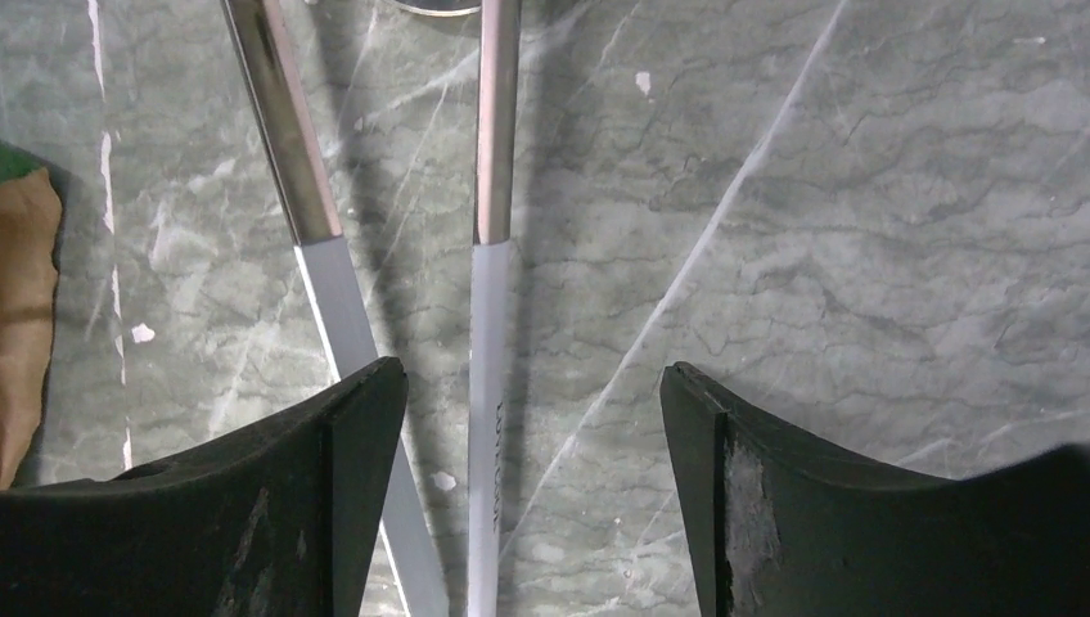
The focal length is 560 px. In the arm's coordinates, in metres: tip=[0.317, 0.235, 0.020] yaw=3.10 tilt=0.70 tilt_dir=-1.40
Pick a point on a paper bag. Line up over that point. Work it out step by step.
Paper bag: at (28, 196)
Where the gripper would land: (543, 362)
Error right in the picture ~ -0.164 m
Error up in the picture ~ 0.048 m
Picture right, in the arm's axes = (cos(yaw), sin(yaw)) = (cos(3.10), sin(3.10)) = (-0.999, 0.042)
Picture up, in the arm's axes = (-sin(yaw), cos(yaw)) = (-0.042, -0.999)
Move = error right * picture right + error up * picture up = -0.164 * (-0.999, 0.042) + 0.048 * (-0.042, -0.999) = (0.162, -0.055) m
New position = tip + move = (0.317, 0.235) + (0.162, -0.055) = (0.479, 0.180) m
Distance to move = sqrt(0.162**2 + (-0.055)**2) = 0.171 m
Lined up before moving (within 0.02 m)? 0.171 >= 0.02, so no
